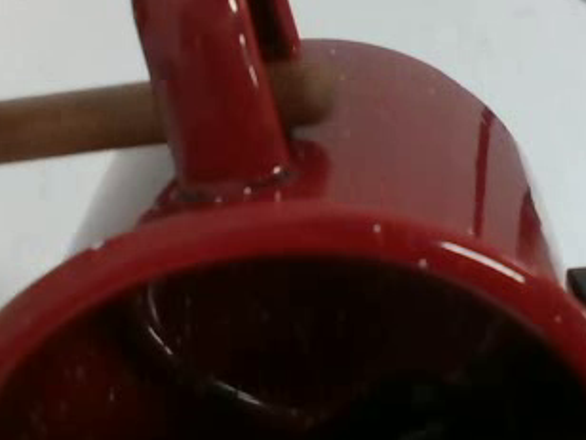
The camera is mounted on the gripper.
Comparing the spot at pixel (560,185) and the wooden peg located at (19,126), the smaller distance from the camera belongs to the wooden peg located at (19,126).
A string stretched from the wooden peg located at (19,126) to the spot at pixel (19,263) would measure 311 mm.
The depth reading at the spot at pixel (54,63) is 515 mm.
